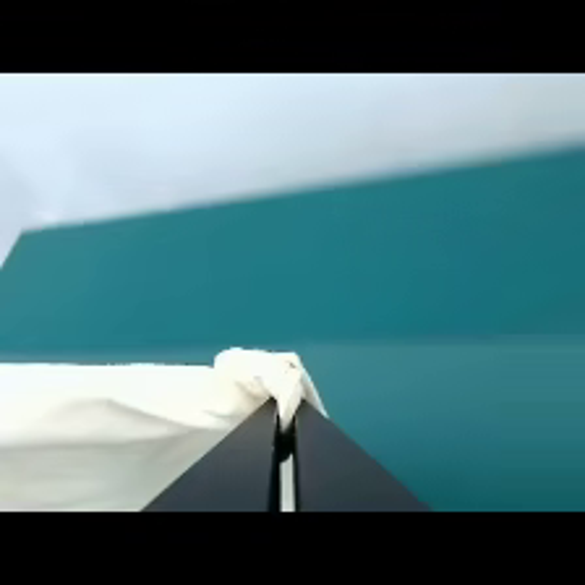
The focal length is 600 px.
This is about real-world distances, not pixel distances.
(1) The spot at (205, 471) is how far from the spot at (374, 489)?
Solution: 0.033 m
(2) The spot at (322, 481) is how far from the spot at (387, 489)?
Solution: 0.013 m
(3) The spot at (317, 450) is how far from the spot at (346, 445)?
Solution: 0.007 m
